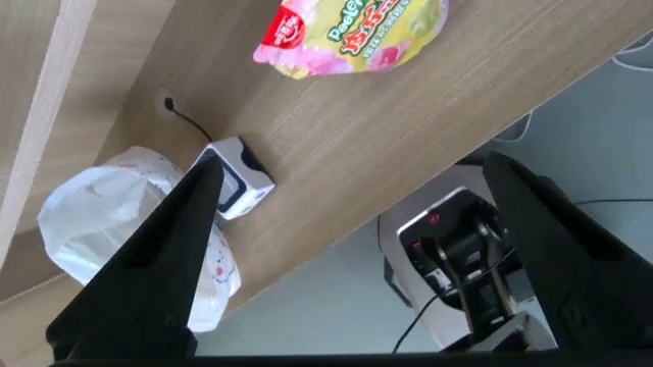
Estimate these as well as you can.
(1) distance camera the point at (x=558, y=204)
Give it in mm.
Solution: Approximately 88 mm
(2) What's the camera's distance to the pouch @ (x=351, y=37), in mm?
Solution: Approximately 304 mm
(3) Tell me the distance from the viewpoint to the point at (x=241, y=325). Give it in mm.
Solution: Approximately 1809 mm
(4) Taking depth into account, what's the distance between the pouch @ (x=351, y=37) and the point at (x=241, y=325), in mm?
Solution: Approximately 1823 mm
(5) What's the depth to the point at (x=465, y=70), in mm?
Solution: Approximately 399 mm
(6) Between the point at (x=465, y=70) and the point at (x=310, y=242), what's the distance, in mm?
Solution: Approximately 342 mm
